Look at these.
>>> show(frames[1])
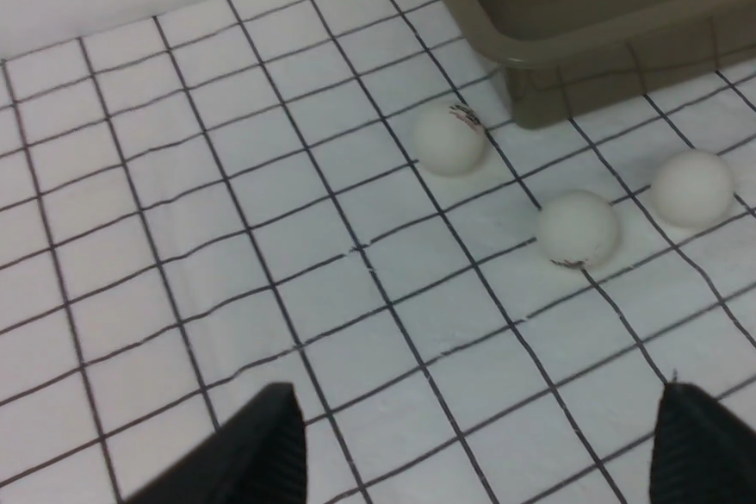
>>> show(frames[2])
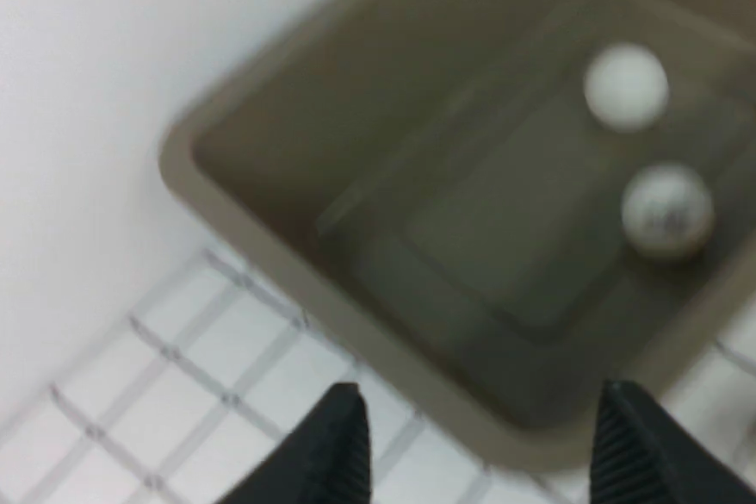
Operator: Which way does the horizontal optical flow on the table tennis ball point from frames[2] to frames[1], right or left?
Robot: left
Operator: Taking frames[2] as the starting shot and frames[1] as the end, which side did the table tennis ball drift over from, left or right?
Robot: right
